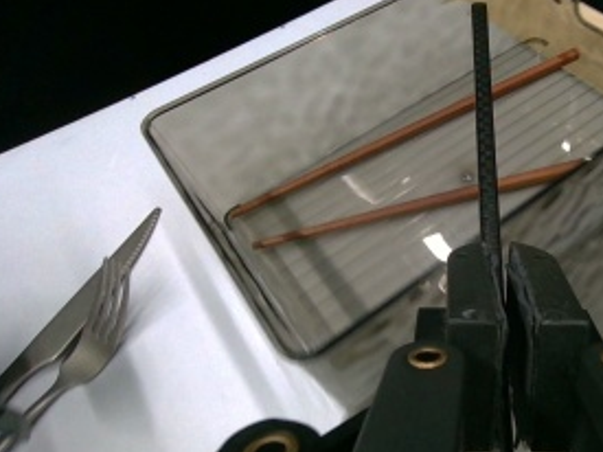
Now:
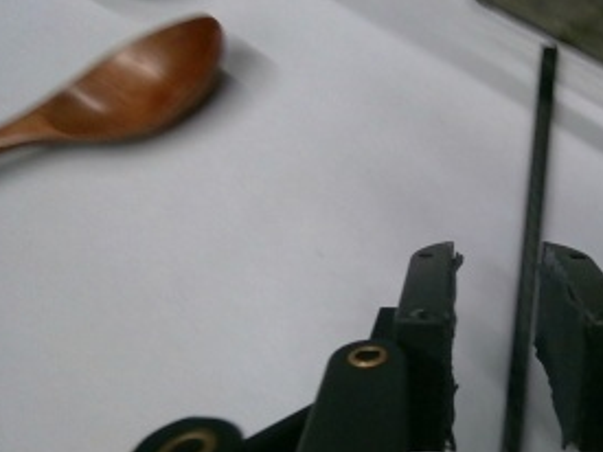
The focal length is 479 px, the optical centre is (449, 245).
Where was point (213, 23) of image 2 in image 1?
out of view
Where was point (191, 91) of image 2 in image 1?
out of view
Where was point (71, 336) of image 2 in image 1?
out of view
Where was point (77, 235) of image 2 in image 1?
out of view
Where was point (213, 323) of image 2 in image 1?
out of view
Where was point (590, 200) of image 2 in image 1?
out of view
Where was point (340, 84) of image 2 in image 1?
out of view
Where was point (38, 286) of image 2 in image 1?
out of view
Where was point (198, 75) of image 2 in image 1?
out of view
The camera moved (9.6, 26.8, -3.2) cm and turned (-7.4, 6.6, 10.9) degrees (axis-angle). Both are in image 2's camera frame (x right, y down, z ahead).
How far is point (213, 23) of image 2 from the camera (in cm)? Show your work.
In image 1: out of view, so can't triangulate
Depth ≈ 16.2 cm
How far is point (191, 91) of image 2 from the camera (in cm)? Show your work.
In image 1: out of view, so can't triangulate
Depth ≈ 16.0 cm
